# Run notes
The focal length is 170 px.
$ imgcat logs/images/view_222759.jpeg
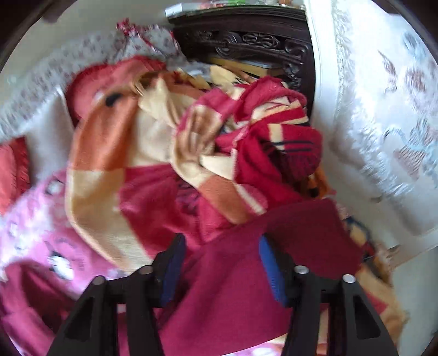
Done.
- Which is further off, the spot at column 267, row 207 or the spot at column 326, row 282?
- the spot at column 267, row 207
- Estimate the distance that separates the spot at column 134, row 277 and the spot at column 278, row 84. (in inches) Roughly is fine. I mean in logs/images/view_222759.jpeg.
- approximately 9 in
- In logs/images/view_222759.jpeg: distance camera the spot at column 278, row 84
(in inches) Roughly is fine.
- approximately 6 in
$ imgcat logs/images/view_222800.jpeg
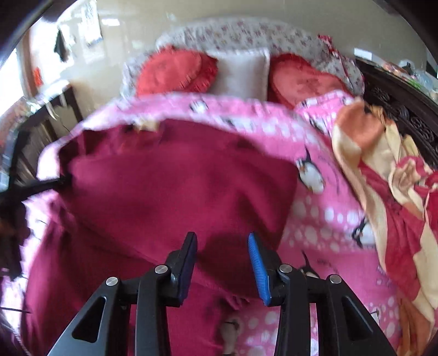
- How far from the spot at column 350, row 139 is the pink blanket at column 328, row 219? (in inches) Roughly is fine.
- approximately 6 in
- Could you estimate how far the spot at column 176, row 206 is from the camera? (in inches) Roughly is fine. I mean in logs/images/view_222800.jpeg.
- approximately 6 in
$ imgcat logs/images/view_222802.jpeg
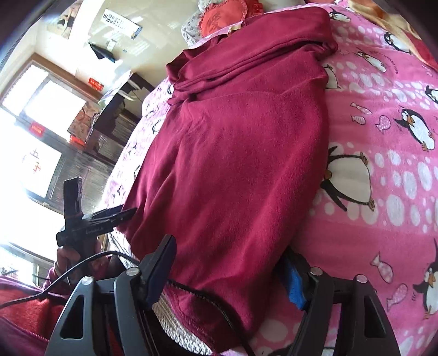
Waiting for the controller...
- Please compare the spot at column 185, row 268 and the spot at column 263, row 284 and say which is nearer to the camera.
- the spot at column 263, row 284
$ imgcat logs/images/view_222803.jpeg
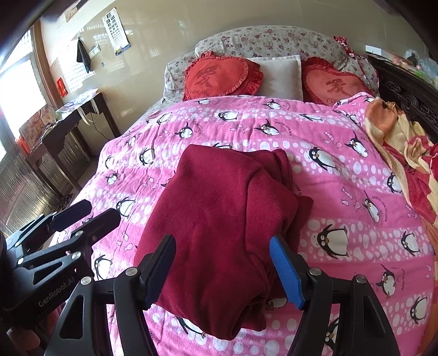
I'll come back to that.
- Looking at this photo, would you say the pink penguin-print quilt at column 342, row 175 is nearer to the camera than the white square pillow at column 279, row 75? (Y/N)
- Y
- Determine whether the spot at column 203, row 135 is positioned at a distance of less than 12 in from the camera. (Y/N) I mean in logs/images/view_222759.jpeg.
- Y
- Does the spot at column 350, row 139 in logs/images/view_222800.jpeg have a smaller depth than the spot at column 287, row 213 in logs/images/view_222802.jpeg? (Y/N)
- N
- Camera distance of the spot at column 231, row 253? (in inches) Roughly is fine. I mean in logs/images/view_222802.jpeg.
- approximately 5 in
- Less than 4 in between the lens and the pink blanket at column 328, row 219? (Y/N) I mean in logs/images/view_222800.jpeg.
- N
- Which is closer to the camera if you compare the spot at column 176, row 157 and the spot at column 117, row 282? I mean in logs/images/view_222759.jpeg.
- the spot at column 117, row 282
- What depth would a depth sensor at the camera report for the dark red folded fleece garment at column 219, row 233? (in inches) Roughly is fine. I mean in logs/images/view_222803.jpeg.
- approximately 7 in
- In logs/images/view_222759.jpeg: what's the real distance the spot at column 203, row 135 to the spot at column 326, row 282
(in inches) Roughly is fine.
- approximately 8 in
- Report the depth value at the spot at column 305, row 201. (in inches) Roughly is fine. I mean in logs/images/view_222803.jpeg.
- approximately 8 in
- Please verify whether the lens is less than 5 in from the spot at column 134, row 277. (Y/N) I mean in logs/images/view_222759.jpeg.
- Y
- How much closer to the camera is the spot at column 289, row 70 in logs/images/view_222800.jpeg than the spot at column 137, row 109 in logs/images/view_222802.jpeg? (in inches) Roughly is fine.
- 57 in
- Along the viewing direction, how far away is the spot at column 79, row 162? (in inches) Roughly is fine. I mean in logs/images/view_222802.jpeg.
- approximately 66 in
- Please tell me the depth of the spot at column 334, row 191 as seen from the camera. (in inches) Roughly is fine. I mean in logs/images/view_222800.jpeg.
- approximately 7 in
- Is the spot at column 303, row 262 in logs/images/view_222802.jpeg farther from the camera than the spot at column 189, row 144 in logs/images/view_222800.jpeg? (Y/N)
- N
